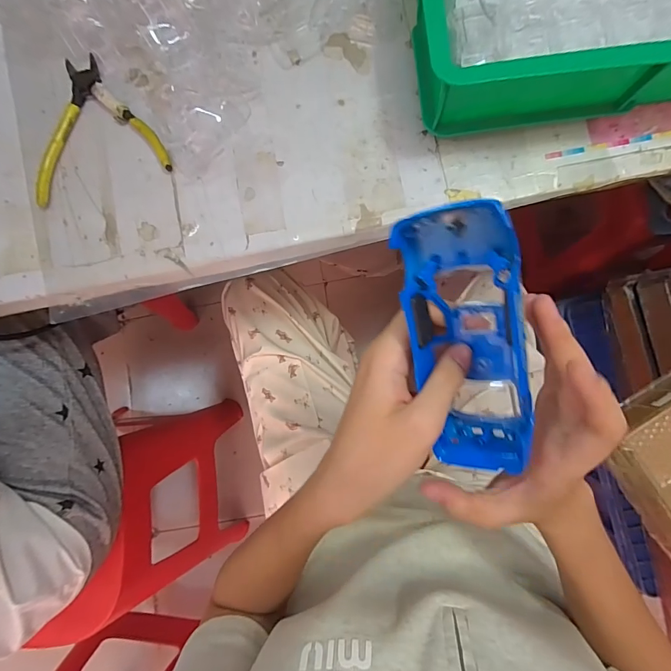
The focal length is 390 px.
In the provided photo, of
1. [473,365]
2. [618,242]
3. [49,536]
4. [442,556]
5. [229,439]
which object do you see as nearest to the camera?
[473,365]

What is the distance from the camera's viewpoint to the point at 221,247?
36.9 cm

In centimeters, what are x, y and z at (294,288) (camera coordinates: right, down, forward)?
(-6.5, -7.4, 61.3)

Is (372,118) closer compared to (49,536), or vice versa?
(372,118)

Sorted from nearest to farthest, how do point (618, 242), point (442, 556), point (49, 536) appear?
point (442, 556), point (49, 536), point (618, 242)

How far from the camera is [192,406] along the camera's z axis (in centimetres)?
111.9

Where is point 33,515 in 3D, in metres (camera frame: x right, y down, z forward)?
(-0.356, 0.212, 0.461)

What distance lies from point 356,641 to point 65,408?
0.469m

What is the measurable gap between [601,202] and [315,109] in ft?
1.937

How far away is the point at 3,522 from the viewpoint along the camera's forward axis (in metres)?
0.433

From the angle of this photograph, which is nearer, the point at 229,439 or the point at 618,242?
the point at 618,242

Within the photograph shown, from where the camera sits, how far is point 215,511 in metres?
0.863

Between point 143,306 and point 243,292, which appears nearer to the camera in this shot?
point 243,292

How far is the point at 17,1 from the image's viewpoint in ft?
1.216

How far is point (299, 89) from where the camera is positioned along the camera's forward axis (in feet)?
1.228

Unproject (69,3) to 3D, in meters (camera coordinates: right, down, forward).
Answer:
(-0.237, -0.295, 0.345)

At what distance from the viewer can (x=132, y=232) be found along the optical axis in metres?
0.372

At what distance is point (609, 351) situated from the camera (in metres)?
0.744

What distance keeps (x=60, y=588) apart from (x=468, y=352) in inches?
21.68

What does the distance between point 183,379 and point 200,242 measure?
0.860 meters

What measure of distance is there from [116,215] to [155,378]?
86.7 cm

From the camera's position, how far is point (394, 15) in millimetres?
371

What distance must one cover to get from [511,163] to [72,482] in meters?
0.619
